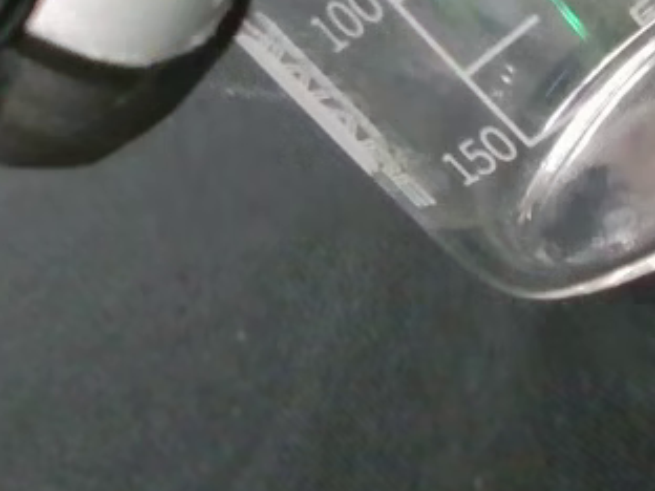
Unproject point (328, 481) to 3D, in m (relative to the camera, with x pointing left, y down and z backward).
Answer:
(0.000, 0.030, -0.160)

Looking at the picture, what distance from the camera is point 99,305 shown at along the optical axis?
21.8 cm

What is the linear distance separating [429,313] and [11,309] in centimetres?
9.7

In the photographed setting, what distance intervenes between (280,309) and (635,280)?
56 mm

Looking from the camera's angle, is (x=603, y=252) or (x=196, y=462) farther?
(x=196, y=462)

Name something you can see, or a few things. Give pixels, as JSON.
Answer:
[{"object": "beaker", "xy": [632, 68]}]

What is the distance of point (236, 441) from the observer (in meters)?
0.17

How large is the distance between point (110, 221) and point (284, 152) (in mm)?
39

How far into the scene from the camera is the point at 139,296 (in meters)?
0.21

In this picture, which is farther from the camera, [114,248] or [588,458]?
[114,248]

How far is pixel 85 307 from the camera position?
0.22 m

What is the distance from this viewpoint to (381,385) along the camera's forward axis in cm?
16.6

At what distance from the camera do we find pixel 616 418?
14.2 centimetres

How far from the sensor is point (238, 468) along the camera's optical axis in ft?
0.56

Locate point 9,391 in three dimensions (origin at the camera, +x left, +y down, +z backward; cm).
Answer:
(5.4, 2.5, -21.7)

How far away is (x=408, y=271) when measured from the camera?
0.18m

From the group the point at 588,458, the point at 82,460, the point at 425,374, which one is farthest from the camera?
the point at 82,460

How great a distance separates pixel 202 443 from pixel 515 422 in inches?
1.95
